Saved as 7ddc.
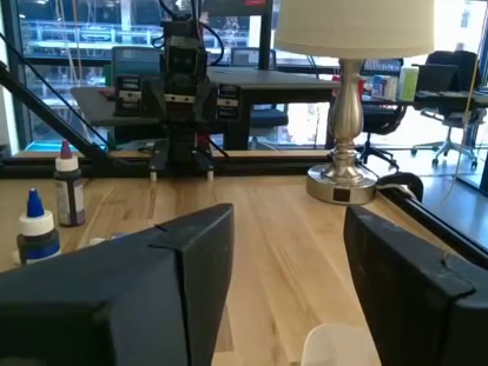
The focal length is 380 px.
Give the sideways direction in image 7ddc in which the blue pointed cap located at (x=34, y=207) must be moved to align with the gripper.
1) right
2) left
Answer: 1) right
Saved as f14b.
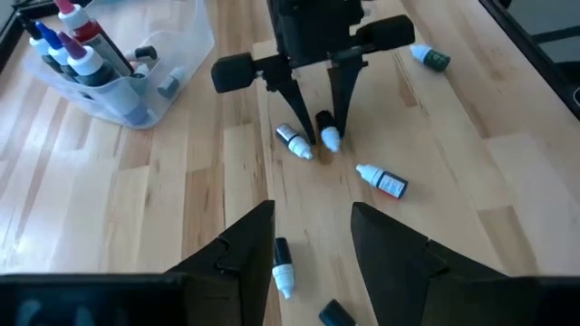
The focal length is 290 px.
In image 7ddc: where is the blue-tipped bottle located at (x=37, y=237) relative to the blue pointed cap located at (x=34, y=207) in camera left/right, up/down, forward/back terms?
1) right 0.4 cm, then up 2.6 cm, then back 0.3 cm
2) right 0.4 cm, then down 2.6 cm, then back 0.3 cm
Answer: 2) right 0.4 cm, then down 2.6 cm, then back 0.3 cm
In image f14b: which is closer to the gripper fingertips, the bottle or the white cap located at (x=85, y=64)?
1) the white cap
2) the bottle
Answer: 2) the bottle
